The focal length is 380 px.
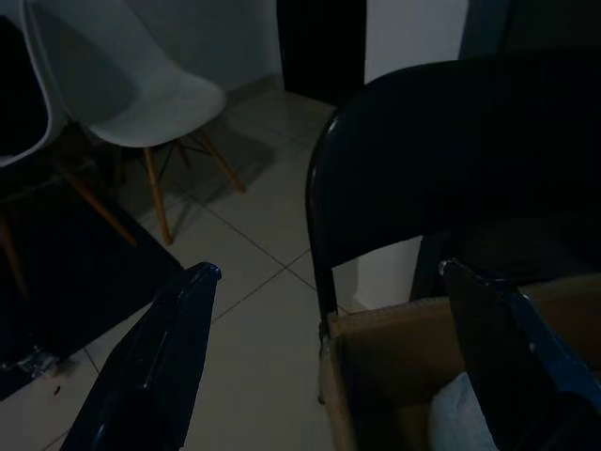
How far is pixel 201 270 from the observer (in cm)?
9.6

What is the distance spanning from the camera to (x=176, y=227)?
4.265 ft

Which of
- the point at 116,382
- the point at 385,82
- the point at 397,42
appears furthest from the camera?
the point at 397,42

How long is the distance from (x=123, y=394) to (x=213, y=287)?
0.133ft

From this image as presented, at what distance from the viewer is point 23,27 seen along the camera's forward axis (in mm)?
930

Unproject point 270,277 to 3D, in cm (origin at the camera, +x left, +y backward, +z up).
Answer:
(9.5, -110.8, -15.5)

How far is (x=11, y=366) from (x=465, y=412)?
105.0cm

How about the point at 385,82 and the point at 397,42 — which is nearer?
the point at 385,82

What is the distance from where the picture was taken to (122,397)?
0.207 feet

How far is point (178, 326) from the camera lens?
0.079m

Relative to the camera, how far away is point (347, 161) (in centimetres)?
40.0

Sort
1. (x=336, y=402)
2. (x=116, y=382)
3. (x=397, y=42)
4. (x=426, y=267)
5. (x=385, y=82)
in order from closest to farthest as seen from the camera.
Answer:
(x=116, y=382), (x=336, y=402), (x=385, y=82), (x=397, y=42), (x=426, y=267)

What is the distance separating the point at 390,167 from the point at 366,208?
5.0 cm

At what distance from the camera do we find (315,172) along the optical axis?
0.396m

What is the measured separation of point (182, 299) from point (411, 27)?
535 mm

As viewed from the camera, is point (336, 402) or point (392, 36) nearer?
point (336, 402)

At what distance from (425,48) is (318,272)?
1.107ft

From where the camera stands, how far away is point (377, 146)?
15.82 inches

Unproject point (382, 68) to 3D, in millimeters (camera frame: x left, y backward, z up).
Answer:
(-119, -573, 235)

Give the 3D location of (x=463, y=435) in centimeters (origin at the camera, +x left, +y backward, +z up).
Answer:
(-15.0, -35.5, -19.8)

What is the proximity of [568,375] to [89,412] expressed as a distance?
0.081 m

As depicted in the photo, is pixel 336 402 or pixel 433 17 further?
pixel 433 17

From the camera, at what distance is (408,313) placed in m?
0.351
